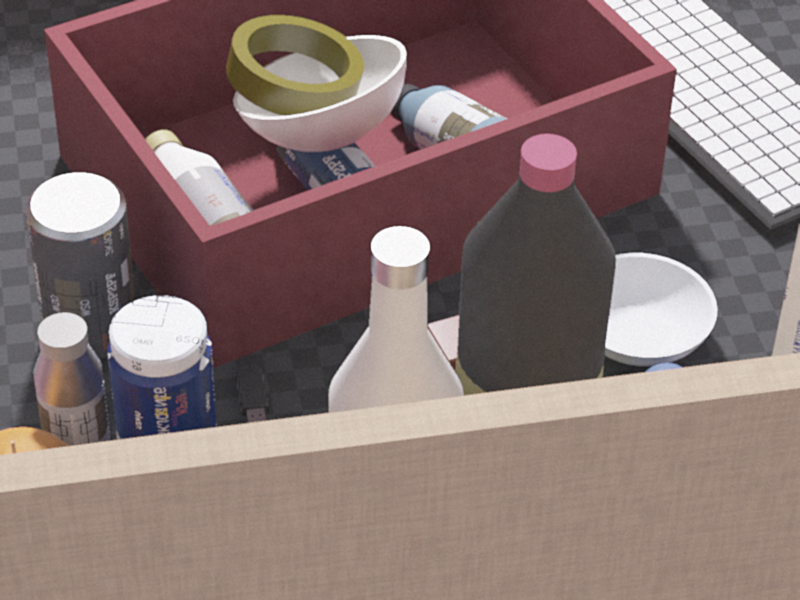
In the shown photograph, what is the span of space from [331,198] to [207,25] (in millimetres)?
252

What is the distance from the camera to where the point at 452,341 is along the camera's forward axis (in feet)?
4.63

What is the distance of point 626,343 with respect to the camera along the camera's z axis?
4.792 ft

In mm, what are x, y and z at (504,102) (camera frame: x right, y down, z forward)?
(83, -157, 1651)

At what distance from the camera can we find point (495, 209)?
1169mm

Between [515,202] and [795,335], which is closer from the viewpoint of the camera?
[515,202]

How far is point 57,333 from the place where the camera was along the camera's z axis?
4.248 ft

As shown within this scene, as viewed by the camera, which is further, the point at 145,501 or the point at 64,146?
the point at 64,146

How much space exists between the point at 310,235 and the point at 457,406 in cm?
53.9

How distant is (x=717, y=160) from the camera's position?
158.5 centimetres

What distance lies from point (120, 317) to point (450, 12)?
53.5cm

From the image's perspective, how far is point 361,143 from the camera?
1.61 m

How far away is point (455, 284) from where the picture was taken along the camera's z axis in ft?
4.94

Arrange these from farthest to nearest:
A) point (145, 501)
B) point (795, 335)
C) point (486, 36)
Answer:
point (486, 36) → point (795, 335) → point (145, 501)

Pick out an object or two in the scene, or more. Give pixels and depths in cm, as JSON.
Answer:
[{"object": "bottle", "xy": [70, 383], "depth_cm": 130.4}]

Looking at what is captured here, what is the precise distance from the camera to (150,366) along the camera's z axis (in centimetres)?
125.7

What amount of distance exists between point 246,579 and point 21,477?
0.391 feet

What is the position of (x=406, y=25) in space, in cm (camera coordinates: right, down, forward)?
(0.5, -22.3, 168.8)
